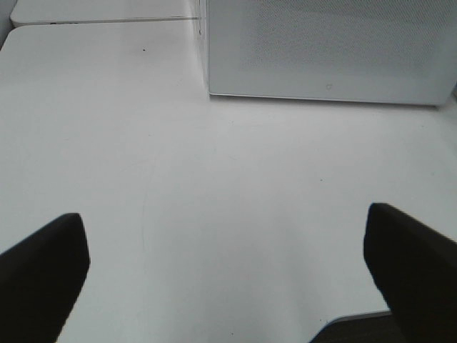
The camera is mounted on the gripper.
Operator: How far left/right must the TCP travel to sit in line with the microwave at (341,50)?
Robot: Right: 166 millimeters.
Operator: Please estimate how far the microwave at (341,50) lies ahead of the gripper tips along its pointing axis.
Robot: Roughly 413 millimeters.
